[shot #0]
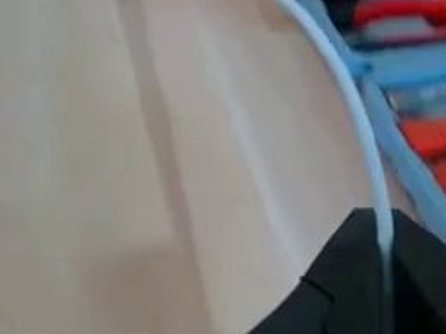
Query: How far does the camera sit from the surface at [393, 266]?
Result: 8.0 cm
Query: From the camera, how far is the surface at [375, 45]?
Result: 31.5 cm
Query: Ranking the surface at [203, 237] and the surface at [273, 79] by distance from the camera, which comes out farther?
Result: the surface at [273, 79]
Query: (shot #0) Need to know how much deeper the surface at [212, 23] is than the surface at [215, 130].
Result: 5.5 cm
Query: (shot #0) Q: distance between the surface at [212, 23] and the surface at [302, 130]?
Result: 10.1 cm
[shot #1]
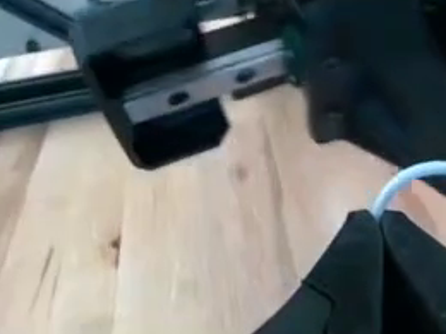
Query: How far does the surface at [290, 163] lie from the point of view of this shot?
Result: 47.6 cm
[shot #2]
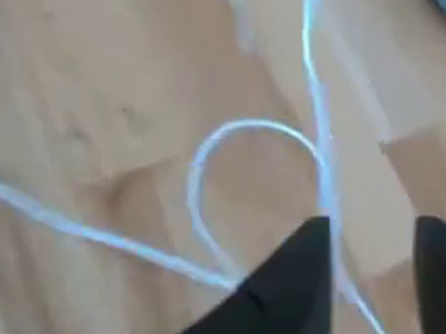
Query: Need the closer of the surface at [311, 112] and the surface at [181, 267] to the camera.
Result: the surface at [181, 267]
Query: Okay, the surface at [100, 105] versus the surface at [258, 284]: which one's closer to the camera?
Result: the surface at [258, 284]
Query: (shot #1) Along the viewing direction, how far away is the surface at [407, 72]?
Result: 14.0 cm
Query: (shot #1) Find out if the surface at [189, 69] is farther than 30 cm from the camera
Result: no
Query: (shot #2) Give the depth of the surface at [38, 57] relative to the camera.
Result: 23.9 cm
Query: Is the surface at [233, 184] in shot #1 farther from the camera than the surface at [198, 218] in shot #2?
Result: yes
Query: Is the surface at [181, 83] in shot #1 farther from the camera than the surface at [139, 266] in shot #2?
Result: no
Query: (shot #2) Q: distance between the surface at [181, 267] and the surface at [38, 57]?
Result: 10.4 cm
